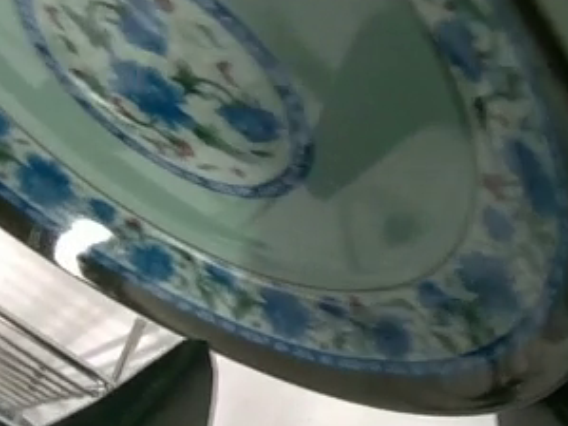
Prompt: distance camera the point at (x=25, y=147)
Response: 5.7 in

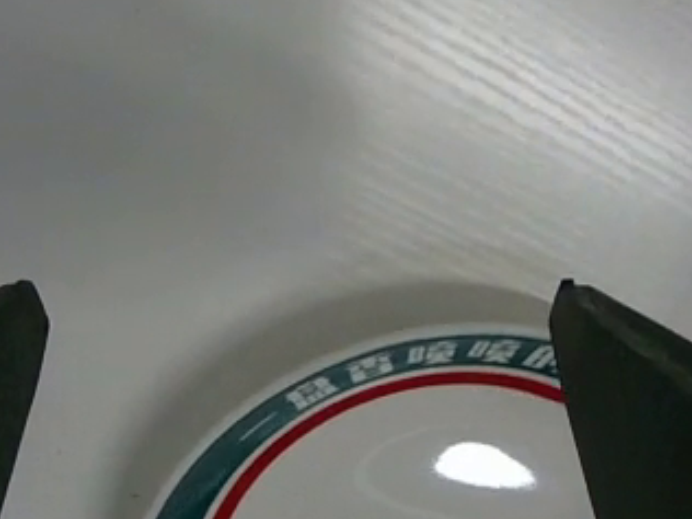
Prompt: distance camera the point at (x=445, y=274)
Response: 9.9 in

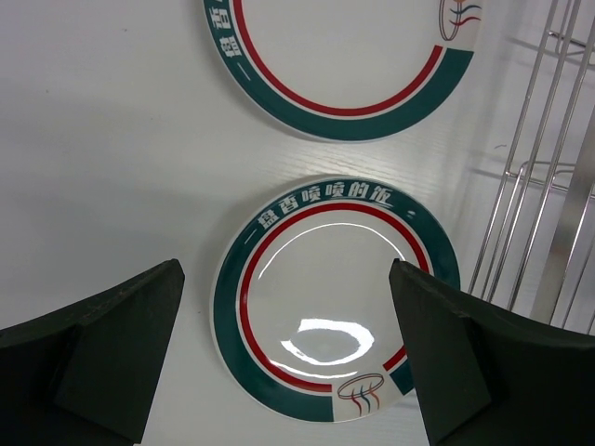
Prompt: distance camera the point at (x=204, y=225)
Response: 10.6 in

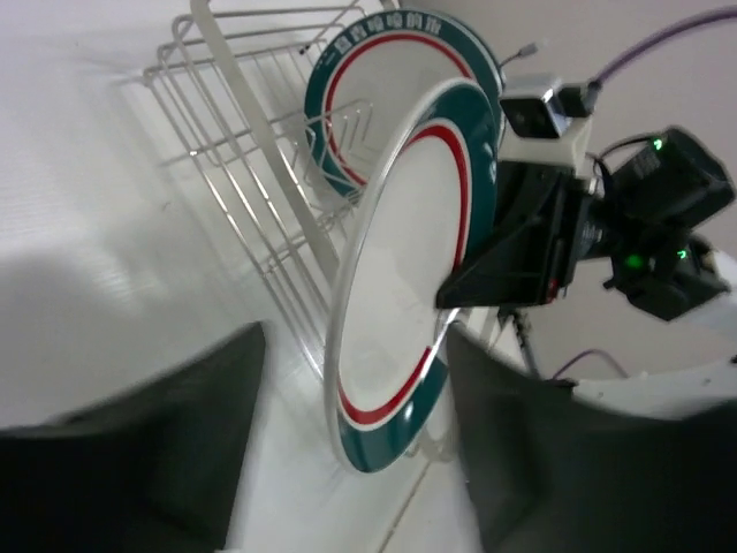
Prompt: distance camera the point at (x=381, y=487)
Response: 19.0 in

